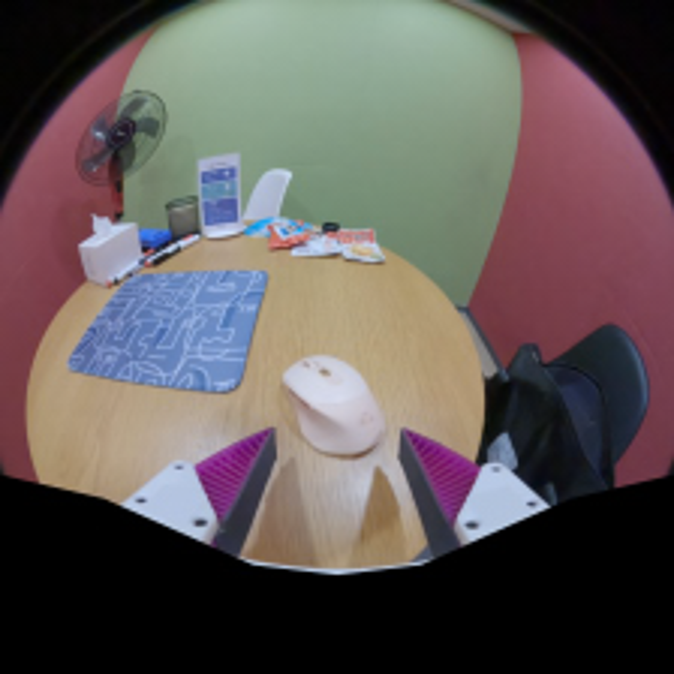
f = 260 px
Taking x to grow rightward, would the offset dx = x_object - x_centre for the white tissue box seen at (121, 245) be negative or positive? -> Negative
Suppose a half-photo thumbnail must exclude the part of the white tissue box seen at (121, 245). Which half, left or right, should it show? -> Right
